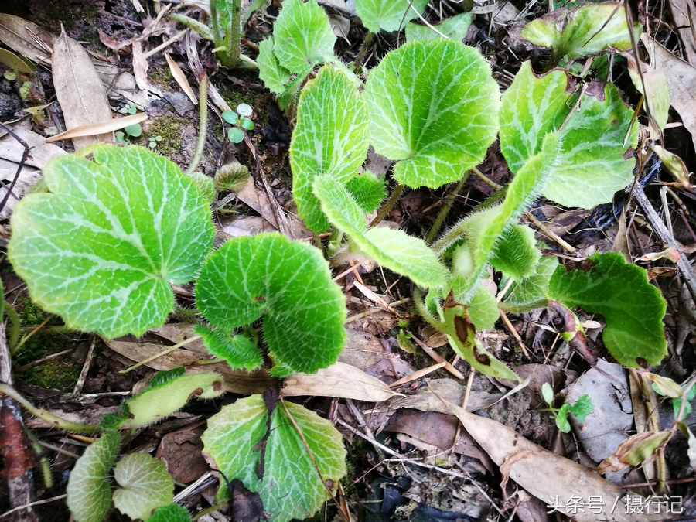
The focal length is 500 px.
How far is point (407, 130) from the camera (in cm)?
17.7
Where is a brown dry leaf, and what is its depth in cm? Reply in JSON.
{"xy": [79, 90], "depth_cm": 19.1}
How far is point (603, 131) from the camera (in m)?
0.193
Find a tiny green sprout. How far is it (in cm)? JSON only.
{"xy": [567, 407], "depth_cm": 18.6}
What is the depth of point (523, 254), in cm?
16.7
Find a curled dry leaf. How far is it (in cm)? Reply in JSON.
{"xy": [339, 384], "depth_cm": 17.8}
